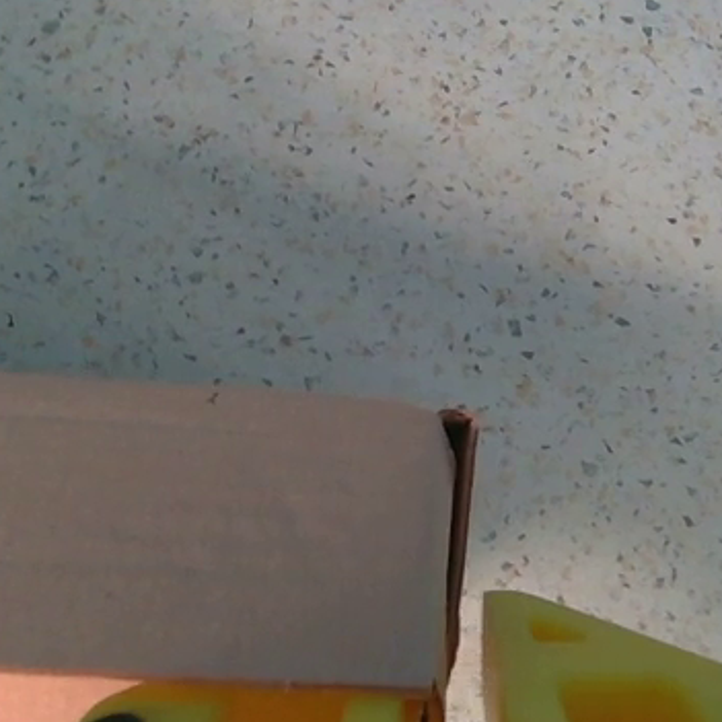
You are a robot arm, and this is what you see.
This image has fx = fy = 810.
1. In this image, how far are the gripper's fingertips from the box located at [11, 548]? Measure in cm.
The box located at [11, 548] is 4.7 cm away.
